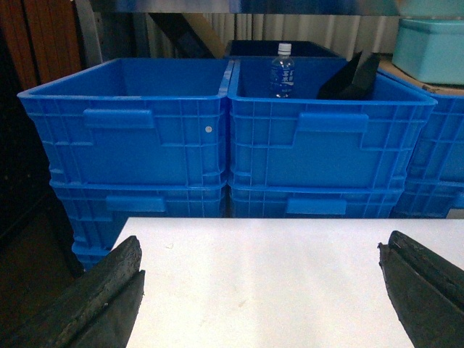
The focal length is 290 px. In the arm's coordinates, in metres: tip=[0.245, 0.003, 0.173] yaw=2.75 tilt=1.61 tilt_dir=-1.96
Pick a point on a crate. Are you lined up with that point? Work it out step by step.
Crate: pixel (135, 121)
Spot straight below the gripper: below the picture
Error right in the picture: about -0.157 m
Error up in the picture: about 0.341 m
Picture right, in the arm's axes = (cos(yaw), sin(yaw)) = (cos(2.75), sin(2.75)) = (-0.924, 0.382)
Picture up, in the arm's axes = (-sin(yaw), cos(yaw)) = (-0.382, -0.924)
Move = error right * picture right + error up * picture up = -0.157 * (-0.924, 0.382) + 0.341 * (-0.382, -0.924) = (0.015, -0.375) m
New position = tip + move = (0.245, 0.003) + (0.015, -0.375) = (0.260, -0.372) m
Distance to move = sqrt(0.015^2 + (-0.375)^2) = 0.375 m
Lined up (within 0.02 m)? 0.375 >= 0.02, so no
